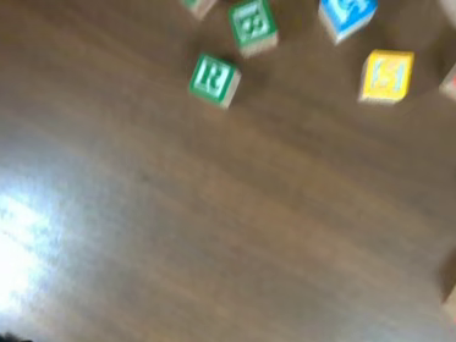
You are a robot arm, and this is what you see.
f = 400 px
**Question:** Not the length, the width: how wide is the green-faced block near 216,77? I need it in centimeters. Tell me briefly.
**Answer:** 3.3 centimeters wide.

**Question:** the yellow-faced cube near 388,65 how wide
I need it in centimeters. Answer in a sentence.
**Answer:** I'd estimate 3.3 centimeters.

